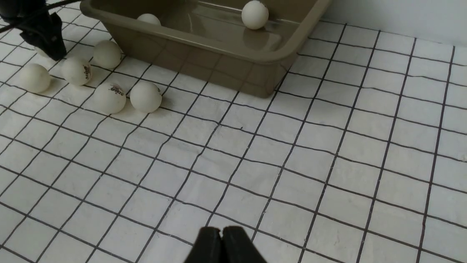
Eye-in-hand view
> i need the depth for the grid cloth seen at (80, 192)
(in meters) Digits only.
0.44
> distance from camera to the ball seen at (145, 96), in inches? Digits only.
19
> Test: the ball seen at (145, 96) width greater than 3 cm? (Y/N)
Y
